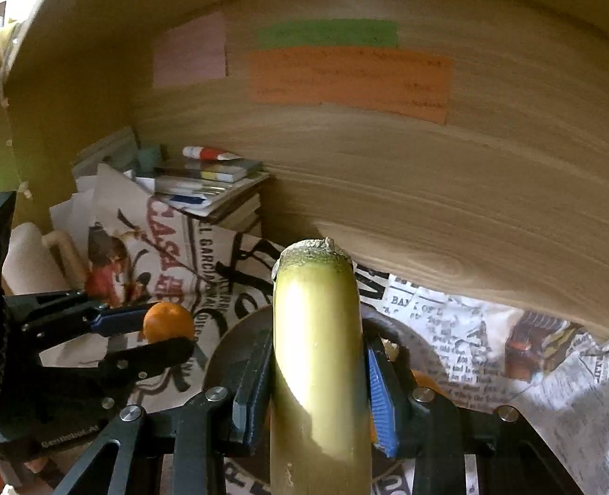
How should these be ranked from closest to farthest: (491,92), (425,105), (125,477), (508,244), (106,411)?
(125,477) → (106,411) → (491,92) → (425,105) → (508,244)

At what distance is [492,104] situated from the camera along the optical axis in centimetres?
18.3

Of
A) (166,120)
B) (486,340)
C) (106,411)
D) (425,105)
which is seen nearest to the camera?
(106,411)

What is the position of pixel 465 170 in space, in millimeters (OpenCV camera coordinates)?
(145, -73, 228)

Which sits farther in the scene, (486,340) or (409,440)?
(486,340)

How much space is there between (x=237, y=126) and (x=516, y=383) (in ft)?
1.40

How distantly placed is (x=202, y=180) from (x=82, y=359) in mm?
252

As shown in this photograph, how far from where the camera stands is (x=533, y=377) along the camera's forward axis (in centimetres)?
21.7

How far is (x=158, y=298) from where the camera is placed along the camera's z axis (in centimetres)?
32.2

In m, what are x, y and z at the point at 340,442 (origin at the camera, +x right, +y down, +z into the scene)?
(0.011, 0.062, 0.077)

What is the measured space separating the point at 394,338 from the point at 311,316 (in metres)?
0.18

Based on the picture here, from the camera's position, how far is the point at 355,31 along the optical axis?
0.665 ft

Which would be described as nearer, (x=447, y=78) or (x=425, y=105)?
(x=447, y=78)

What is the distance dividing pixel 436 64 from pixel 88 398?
0.32 m

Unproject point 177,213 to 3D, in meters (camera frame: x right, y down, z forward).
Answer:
(-0.124, -0.035, 0.263)

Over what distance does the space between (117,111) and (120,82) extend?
5.2 centimetres

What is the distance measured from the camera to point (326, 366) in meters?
0.09

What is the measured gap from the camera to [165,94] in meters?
0.34

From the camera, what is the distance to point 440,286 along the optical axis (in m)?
0.30

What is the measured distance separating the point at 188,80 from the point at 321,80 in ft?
0.62

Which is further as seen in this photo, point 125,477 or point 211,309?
point 211,309

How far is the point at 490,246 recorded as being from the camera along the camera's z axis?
0.818 feet

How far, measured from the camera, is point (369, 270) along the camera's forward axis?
1.082ft
